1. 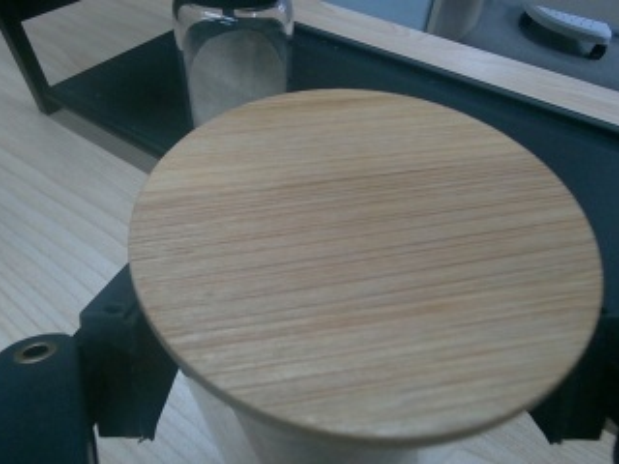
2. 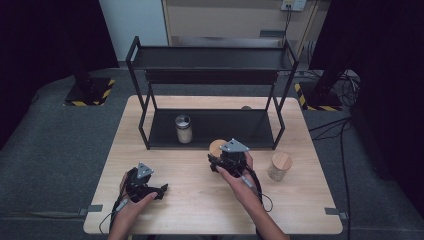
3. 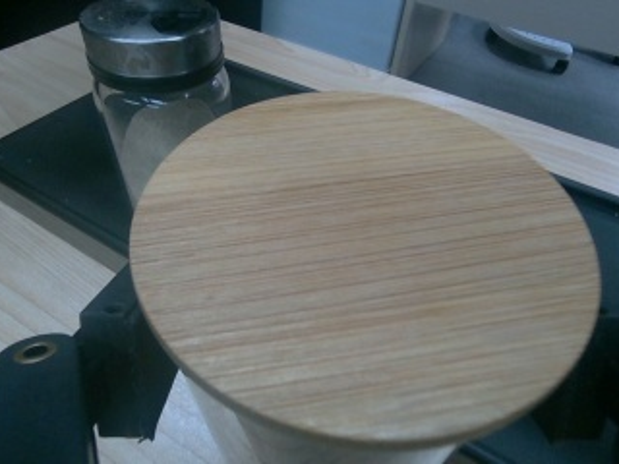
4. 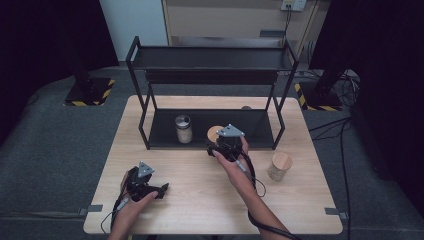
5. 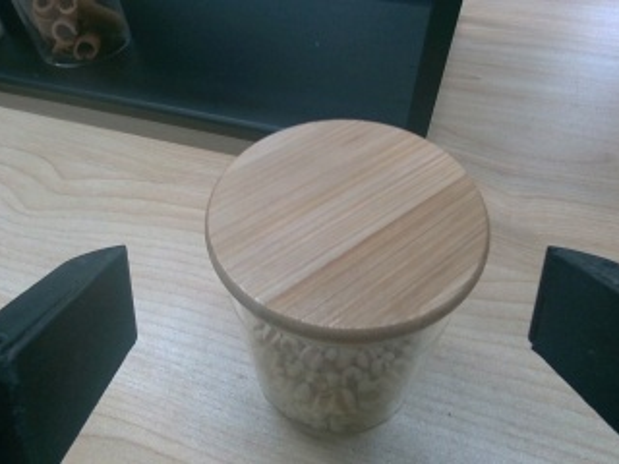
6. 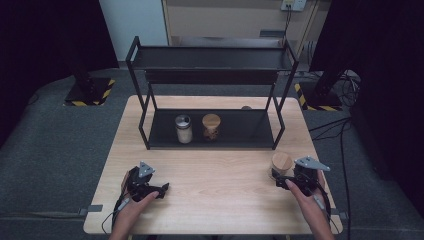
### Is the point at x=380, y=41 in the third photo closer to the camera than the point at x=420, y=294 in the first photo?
no

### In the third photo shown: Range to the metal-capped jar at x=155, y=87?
roughly 15.2cm

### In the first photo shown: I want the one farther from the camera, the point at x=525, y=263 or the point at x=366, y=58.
the point at x=366, y=58

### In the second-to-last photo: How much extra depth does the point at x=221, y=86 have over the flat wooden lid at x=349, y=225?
roughly 16.0cm

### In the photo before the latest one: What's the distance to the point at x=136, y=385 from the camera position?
roughly 15.5cm

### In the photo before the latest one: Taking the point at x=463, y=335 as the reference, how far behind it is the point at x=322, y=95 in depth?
roughly 8.1cm

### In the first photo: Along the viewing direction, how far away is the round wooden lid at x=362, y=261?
roughly 7.0cm

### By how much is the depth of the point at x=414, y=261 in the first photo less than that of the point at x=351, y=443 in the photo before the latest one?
7.2cm

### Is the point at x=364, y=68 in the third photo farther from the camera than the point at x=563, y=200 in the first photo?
yes

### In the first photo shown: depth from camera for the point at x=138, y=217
roughly 7.5cm

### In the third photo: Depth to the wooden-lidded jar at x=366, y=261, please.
roughly 7.0cm

